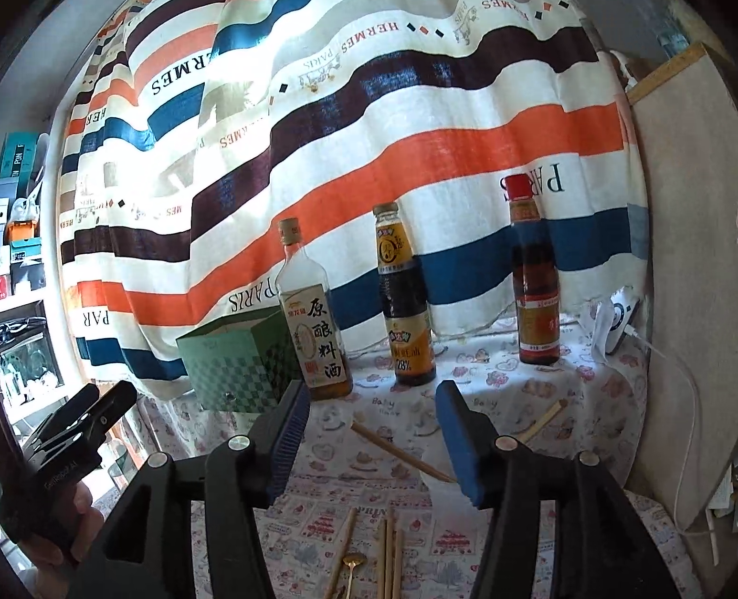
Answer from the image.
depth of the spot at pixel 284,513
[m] 0.340 m
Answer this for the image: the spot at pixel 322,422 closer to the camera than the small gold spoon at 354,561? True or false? False
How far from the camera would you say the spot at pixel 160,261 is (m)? 0.479 m
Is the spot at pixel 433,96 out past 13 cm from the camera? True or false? True
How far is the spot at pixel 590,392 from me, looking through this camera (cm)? 28.6 cm
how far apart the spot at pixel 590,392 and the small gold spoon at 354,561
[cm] 36.4 cm
